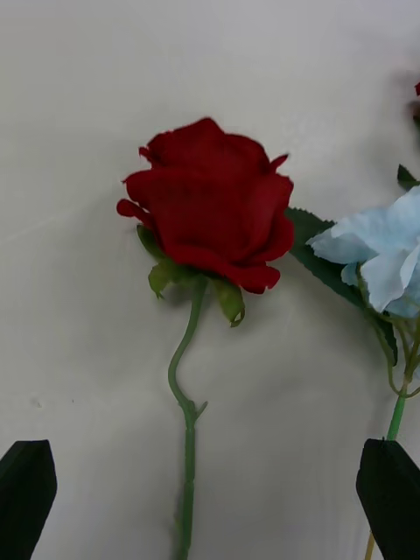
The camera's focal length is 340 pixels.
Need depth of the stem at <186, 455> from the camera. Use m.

The depth is 0.191 m.

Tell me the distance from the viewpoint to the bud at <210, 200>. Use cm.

Estimated at 14.4 cm.

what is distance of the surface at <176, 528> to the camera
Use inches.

7.3 in, roughly.

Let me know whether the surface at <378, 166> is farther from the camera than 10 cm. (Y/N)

Y

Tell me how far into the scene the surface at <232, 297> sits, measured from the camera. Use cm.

Somewhere near 15.2 cm.

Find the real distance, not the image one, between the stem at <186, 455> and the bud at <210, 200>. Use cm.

They're about 14.0 cm apart.

